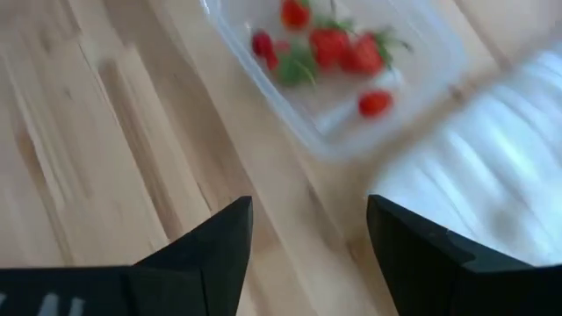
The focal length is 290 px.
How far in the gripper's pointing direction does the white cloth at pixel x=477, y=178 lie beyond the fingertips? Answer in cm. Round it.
Approximately 8 centimeters.
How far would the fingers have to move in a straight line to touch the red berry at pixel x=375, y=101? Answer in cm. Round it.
That's about 15 centimeters.
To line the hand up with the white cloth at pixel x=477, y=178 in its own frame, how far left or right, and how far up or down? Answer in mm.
Move the gripper 116 millimeters right and 23 millimeters down.
